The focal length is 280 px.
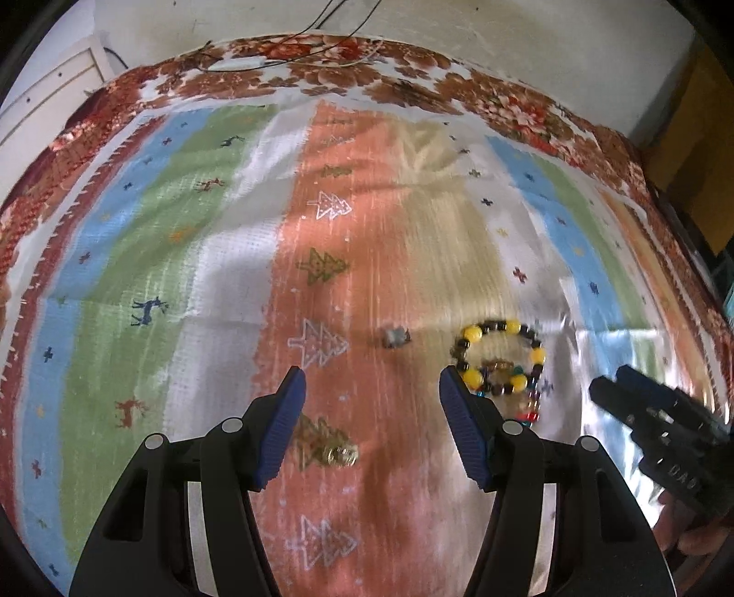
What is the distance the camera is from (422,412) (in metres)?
0.181

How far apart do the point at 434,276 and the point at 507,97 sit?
0.699 metres

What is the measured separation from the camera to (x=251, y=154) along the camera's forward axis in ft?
0.943

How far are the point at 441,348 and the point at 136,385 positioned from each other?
9.10 inches

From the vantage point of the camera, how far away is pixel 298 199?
26.0cm

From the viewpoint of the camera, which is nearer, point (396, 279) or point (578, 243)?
point (396, 279)

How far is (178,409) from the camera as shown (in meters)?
0.145

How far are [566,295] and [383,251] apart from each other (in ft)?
0.680

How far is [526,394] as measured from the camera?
0.198 metres

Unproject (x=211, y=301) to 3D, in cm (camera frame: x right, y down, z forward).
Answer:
(-12.2, -0.1, 19.1)

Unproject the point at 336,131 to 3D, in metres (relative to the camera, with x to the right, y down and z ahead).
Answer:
(-0.049, -0.239, 0.338)

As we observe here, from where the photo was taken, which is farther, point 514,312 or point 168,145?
point 168,145

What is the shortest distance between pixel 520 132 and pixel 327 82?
0.446 meters

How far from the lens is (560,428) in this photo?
0.610 feet

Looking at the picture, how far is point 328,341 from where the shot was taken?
19.6 centimetres

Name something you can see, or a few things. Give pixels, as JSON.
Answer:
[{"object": "small gold ring", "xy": [339, 455]}, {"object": "white panel", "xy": [50, 96]}, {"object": "small grey ring", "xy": [395, 337]}]

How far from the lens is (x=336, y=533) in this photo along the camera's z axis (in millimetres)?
128

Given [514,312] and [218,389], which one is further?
[514,312]
